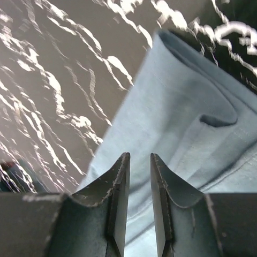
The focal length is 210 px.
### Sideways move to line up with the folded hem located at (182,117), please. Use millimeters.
38 mm to the right or so.

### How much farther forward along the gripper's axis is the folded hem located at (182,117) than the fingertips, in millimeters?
It's 47 mm.

